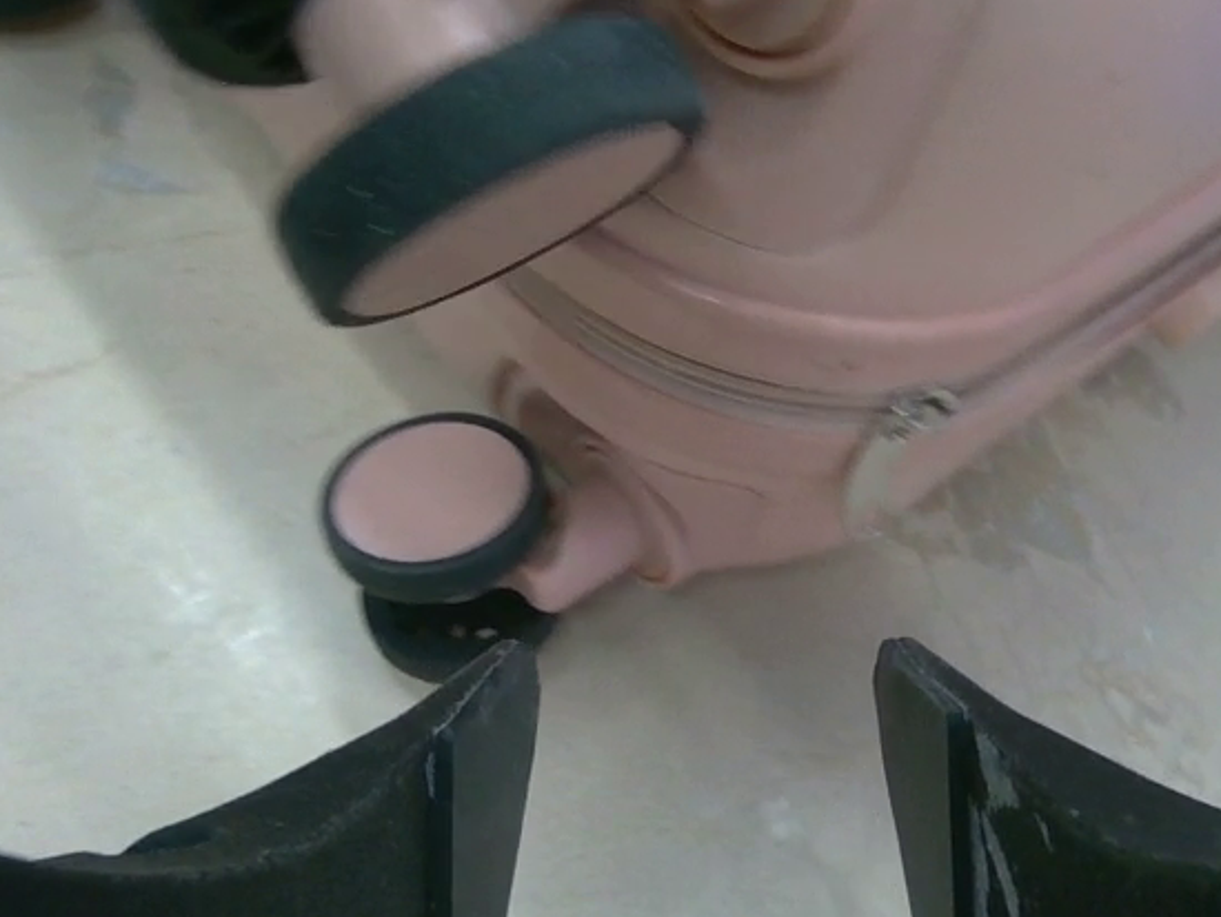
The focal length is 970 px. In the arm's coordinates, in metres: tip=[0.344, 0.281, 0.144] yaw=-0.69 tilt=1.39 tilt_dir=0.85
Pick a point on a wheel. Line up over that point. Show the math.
Wheel: at (527, 143)
Going straight down, the gripper lands at: (617, 862)
Error right in the image: about -0.032 m
Error up in the image: about 0.027 m
Image right, in the arm's axes = (cos(yaw), sin(yaw)) = (cos(-0.69), sin(-0.69)) = (0.771, -0.637)
Image up, in the arm's axes = (-sin(yaw), cos(yaw)) = (0.637, 0.771)
Move = error right * image right + error up * image up = -0.032 * (0.771, -0.637) + 0.027 * (0.637, 0.771) = (-0.007, 0.041) m
Target = tip + move = (0.344, 0.281) + (-0.007, 0.041) = (0.337, 0.322) m
Length of the move = sqrt((-0.007)^2 + 0.041^2) = 0.042 m
Lined up already (within 0.02 m)? 0.042 >= 0.02, so no
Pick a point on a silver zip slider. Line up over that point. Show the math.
Silver zip slider: at (920, 409)
Going straight down, the gripper lands at: (617, 862)
Error right in the image: about 0.043 m
Error up in the image: about 0.063 m
Image right, in the arm's axes = (cos(yaw), sin(yaw)) = (cos(-0.69), sin(-0.69)) = (0.771, -0.637)
Image up, in the arm's axes = (-sin(yaw), cos(yaw)) = (0.637, 0.771)
Move = error right * image right + error up * image up = 0.043 * (0.771, -0.637) + 0.063 * (0.637, 0.771) = (0.073, 0.021) m
Target = tip + move = (0.344, 0.281) + (0.073, 0.021) = (0.417, 0.302) m
Length of the move = sqrt(0.073^2 + 0.021^2) = 0.076 m
Lined up already (within 0.02 m)? 0.076 >= 0.02, so no
